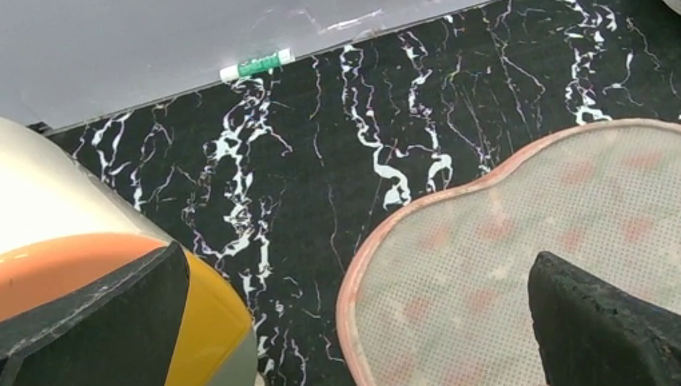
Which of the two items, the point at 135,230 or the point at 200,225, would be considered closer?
the point at 135,230

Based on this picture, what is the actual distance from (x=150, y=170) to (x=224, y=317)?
0.304 meters

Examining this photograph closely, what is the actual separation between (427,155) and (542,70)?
12.9 cm

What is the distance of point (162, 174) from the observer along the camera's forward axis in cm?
56.3

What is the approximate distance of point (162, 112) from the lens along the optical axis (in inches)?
24.20

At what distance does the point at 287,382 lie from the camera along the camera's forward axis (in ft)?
1.335

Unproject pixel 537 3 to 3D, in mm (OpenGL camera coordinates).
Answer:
(189, 181, -544)

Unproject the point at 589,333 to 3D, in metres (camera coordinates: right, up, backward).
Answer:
(0.047, -0.026, -0.106)

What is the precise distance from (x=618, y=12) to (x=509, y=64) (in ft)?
0.360

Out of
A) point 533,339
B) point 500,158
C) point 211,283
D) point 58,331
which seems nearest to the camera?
point 58,331

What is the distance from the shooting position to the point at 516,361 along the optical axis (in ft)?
1.205

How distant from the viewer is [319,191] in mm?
495

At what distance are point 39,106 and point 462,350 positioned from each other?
53.8 cm

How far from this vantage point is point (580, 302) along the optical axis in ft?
0.365

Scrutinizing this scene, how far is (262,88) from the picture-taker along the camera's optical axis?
0.590 m

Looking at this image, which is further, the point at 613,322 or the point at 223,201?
the point at 223,201

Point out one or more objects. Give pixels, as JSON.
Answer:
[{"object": "laundry bag", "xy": [582, 255]}]

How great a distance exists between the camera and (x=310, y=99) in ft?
1.841
